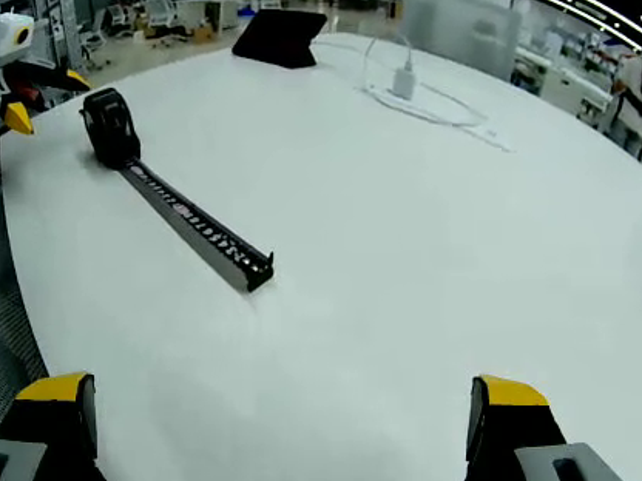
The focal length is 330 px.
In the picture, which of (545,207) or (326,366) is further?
(545,207)

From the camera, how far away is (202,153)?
345mm

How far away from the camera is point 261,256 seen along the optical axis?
0.234 m

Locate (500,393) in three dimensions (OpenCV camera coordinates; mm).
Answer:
(66, 56, 96)

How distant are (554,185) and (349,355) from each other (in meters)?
0.388

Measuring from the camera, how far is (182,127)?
388 millimetres

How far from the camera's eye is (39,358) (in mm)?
164

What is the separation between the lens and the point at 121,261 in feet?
0.735

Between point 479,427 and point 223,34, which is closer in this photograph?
point 479,427

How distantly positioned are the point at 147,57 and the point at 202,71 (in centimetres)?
328.6

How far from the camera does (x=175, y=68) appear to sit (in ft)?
2.011

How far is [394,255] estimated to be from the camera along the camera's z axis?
0.842 ft

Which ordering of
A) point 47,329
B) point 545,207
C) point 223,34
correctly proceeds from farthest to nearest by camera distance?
point 223,34 > point 545,207 > point 47,329

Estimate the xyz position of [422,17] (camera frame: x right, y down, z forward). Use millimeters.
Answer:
(406, -817, 974)

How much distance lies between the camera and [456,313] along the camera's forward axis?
0.220 m

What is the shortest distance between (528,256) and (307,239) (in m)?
0.210

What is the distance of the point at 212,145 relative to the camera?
356 millimetres

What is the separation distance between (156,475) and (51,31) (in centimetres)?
170.3

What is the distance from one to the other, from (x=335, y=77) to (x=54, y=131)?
1.721ft

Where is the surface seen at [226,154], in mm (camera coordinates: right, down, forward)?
(-105, -95, 344)

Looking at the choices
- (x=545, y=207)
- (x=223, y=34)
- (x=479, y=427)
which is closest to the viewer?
(x=479, y=427)

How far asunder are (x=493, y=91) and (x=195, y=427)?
82.2cm

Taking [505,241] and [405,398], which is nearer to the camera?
[405,398]
